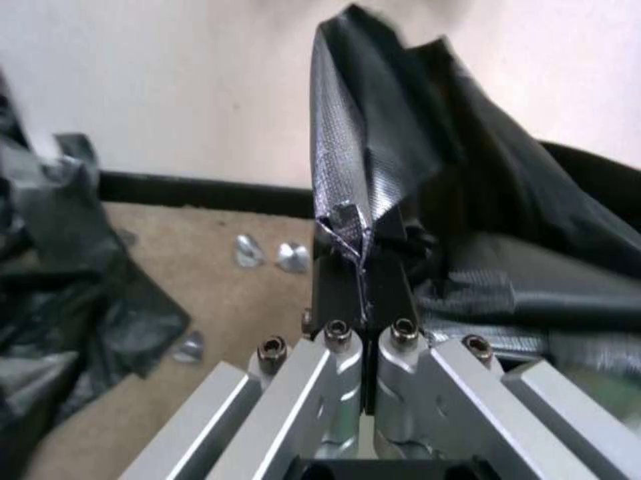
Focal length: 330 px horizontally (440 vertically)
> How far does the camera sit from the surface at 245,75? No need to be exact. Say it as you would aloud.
five hundred twelve millimetres
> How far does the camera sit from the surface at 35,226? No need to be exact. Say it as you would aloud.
four hundred ninety-three millimetres
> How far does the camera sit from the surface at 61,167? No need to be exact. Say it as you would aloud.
five hundred seventy-three millimetres
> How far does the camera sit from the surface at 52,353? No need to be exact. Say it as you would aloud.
three hundred fifty-nine millimetres
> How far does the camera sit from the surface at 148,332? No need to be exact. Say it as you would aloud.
four hundred forty-nine millimetres
